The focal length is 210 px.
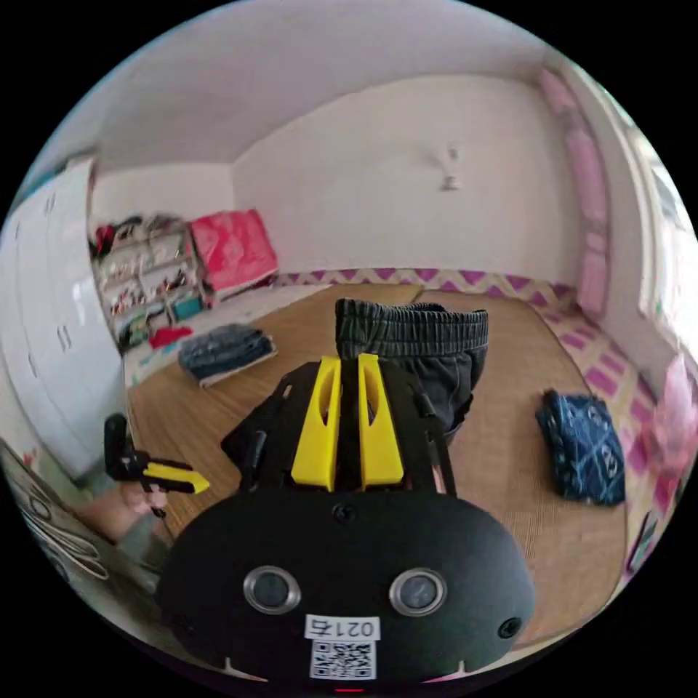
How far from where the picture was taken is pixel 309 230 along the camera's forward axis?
2302mm

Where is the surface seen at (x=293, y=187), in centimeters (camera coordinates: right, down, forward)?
(-75.8, -216.7, 209.3)

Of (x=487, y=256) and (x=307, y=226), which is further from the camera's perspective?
(x=307, y=226)

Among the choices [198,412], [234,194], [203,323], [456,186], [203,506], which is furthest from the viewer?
[234,194]

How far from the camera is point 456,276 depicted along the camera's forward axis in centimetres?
172.3

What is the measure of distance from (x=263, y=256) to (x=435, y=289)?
7.890ft

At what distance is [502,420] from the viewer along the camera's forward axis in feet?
1.711

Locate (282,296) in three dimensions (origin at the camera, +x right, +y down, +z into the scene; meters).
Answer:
(-0.801, -0.684, 2.249)

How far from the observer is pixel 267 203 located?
7.826 ft

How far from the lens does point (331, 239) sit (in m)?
2.228

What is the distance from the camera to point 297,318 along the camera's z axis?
4.761ft

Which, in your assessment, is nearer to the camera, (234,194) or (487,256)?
(487,256)

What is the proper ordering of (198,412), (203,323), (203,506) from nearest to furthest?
(203,506), (198,412), (203,323)

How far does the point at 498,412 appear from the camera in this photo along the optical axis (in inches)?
21.68

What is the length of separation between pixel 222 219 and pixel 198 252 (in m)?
0.573

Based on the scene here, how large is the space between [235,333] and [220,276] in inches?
79.98

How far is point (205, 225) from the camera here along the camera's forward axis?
6.579 ft

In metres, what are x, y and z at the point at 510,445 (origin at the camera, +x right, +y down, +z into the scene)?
(0.438, 0.247, 0.440)

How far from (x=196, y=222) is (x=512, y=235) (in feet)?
11.595

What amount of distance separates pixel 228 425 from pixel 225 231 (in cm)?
287.1

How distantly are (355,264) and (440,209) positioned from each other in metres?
1.076

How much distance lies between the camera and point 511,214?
3.924 feet

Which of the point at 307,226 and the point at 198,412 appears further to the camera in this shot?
the point at 307,226
